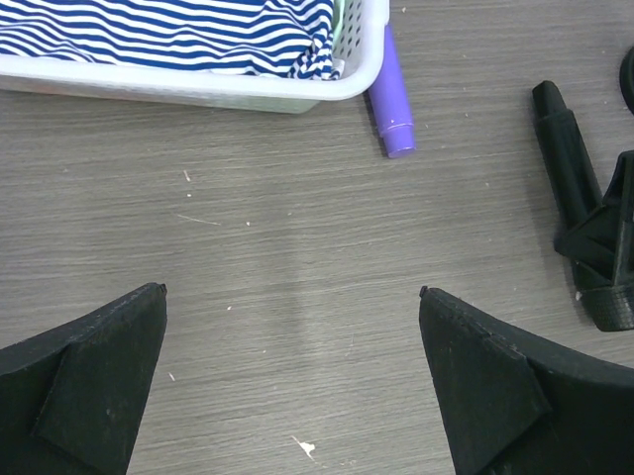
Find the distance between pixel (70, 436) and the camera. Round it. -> 3 inches
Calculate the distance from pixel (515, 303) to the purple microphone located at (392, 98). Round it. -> 8 inches
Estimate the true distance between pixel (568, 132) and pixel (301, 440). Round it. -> 14 inches
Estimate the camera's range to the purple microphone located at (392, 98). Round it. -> 15 inches
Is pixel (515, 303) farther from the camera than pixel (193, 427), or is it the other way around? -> pixel (515, 303)
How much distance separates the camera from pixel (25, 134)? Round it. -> 14 inches
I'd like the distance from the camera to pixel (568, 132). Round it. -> 16 inches
